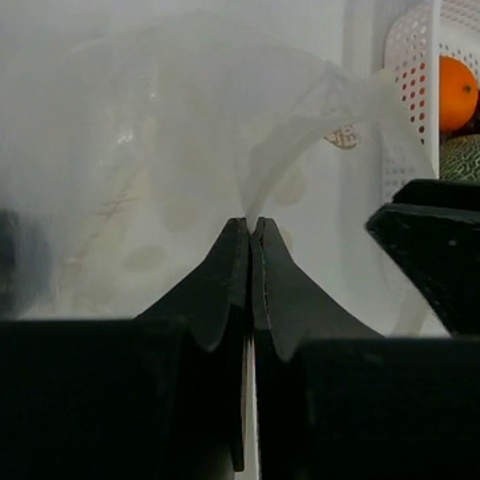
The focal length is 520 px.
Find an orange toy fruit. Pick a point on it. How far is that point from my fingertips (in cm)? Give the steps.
Where the fingertips would meet: pixel (250, 232), depth ≈ 14.9 cm
Orange toy fruit: pixel (458, 84), depth ≈ 48.2 cm
Ahead = object depth − fingertip depth = 48.2 − 14.9 = 33.3 cm
Right of the fingertips ≈ 19.5 cm
Down from the fingertips ≈ -9.5 cm
Straight-line distance = √(ahead² + right² + down²) = √(33.3² + 19.5² + (-9.5)²) = 39.7 cm
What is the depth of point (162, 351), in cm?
3.5
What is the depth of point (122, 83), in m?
0.388
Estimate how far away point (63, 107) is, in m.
0.364
